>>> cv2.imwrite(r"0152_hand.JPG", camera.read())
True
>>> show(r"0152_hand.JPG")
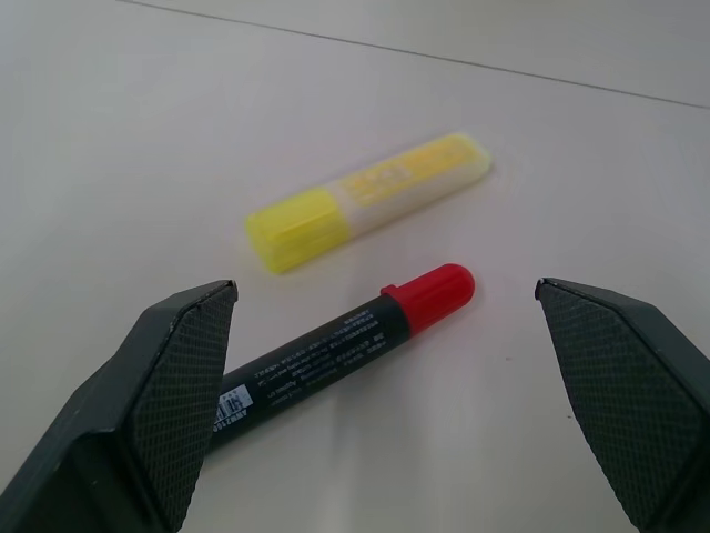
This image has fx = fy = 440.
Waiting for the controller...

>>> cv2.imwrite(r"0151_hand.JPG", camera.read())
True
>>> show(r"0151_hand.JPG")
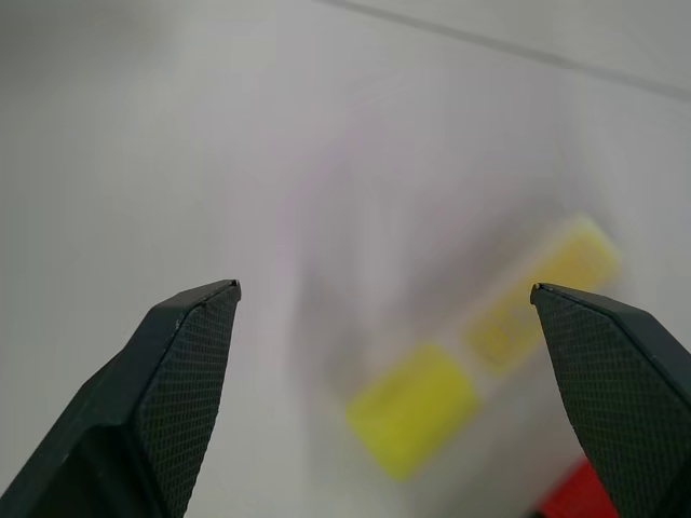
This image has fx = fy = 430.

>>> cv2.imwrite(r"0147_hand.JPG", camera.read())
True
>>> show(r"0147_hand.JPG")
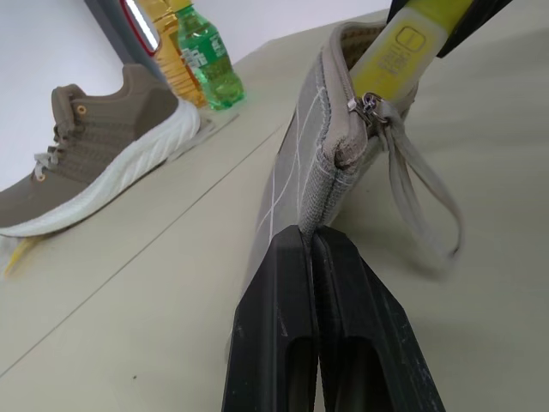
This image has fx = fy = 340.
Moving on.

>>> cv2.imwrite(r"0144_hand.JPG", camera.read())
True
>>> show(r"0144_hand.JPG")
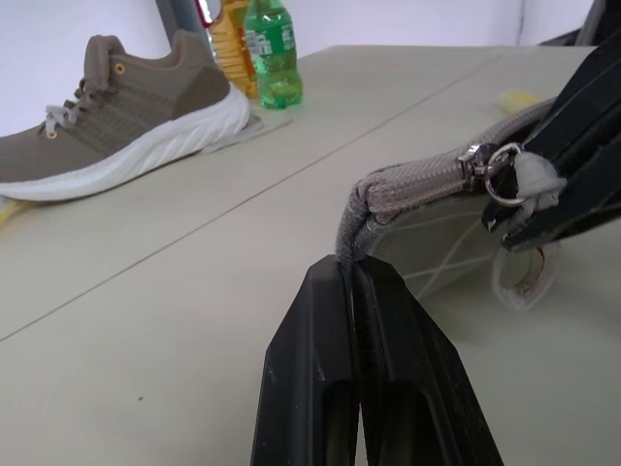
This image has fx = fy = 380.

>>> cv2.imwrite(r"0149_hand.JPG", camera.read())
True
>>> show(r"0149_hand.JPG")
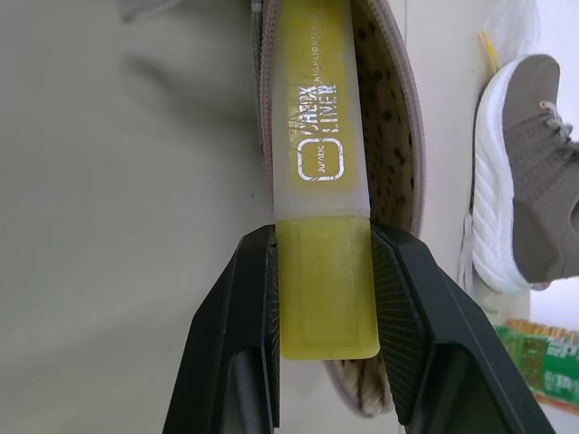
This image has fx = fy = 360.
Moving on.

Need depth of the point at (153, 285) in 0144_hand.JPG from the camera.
229 millimeters

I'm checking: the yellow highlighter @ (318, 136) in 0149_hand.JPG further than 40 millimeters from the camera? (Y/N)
Y

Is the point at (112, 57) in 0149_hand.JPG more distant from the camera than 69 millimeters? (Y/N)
Y

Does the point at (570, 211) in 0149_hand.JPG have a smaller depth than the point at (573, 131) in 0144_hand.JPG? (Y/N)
N

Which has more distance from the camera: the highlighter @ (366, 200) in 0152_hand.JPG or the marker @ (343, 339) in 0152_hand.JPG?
The highlighter

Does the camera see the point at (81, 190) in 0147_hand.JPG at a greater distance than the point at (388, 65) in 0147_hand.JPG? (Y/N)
Y

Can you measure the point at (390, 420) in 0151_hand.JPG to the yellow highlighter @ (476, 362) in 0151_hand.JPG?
34 millimeters

